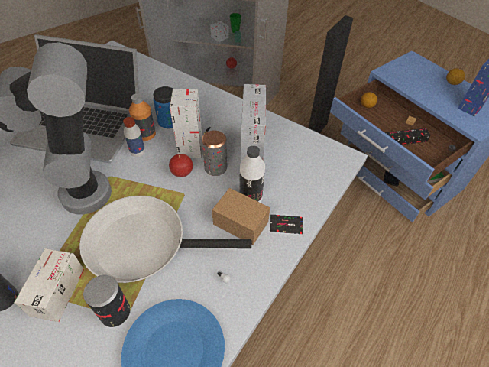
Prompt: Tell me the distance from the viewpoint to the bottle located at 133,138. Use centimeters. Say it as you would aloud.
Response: One hundred eight centimetres.

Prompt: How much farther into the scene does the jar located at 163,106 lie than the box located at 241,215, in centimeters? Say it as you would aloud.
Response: Twenty-one centimetres.

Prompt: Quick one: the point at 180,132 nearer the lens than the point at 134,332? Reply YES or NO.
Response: NO.

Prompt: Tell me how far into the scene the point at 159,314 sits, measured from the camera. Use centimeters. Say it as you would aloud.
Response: Eighty-three centimetres.

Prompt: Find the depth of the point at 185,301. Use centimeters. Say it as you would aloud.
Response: Eighty-five centimetres.

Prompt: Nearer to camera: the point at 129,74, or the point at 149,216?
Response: The point at 149,216.

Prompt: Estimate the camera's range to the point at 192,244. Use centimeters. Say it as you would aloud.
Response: Ninety centimetres.

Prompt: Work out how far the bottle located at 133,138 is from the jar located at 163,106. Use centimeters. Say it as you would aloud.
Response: Fourteen centimetres.

